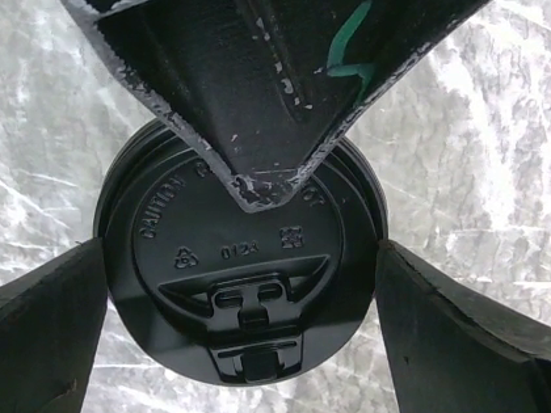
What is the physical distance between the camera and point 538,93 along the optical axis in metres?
0.260

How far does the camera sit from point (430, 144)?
0.267 m

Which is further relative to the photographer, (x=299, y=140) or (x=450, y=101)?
(x=450, y=101)

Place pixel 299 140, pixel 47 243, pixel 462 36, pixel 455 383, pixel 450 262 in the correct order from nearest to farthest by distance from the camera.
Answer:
pixel 455 383, pixel 299 140, pixel 462 36, pixel 47 243, pixel 450 262

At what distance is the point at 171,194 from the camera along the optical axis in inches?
5.47

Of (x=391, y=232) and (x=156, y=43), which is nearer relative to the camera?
(x=156, y=43)

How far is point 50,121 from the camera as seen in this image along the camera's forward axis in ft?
0.803

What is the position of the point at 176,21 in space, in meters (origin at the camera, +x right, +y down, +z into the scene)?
(-0.017, -0.031, 0.086)

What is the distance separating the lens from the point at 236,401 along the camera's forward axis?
0.331m

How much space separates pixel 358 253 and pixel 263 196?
0.036 m

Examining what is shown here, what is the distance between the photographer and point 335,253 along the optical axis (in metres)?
0.148

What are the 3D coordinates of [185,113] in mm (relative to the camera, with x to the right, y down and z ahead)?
(-17, -18, 99)

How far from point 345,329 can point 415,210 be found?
14.0 cm

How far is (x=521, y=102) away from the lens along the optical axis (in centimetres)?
26.2

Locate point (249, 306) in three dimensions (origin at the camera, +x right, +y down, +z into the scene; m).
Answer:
(-0.008, 0.029, 0.152)

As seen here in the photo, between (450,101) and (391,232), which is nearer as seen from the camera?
(450,101)

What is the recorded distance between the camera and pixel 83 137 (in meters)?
0.249

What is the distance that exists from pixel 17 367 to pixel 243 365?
7.7cm

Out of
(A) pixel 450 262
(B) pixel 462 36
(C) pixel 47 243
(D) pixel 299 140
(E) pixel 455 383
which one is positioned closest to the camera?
(E) pixel 455 383

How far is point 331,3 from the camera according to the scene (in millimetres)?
87

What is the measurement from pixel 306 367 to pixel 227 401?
0.189 m

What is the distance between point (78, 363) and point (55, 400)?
0.042ft

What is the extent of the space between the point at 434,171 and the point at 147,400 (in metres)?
0.222
